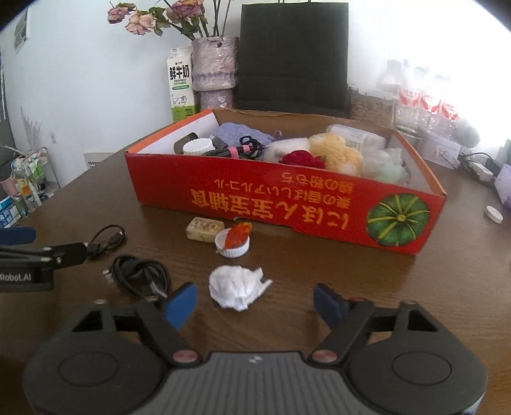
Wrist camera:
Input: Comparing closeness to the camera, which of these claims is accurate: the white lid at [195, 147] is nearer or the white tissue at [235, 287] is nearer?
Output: The white tissue is nearer
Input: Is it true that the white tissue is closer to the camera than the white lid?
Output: Yes
